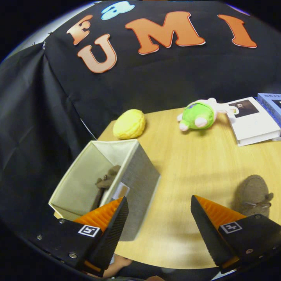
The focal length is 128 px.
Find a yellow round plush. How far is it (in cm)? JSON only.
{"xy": [129, 124], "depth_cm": 52.7}
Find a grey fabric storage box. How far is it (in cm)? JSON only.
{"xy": [139, 171], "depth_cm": 26.2}
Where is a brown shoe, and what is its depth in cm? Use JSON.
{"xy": [105, 183], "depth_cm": 36.2}
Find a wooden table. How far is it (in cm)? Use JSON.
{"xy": [201, 164], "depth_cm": 36.5}
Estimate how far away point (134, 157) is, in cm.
25.0
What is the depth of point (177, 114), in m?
0.63
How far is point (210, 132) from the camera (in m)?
0.45
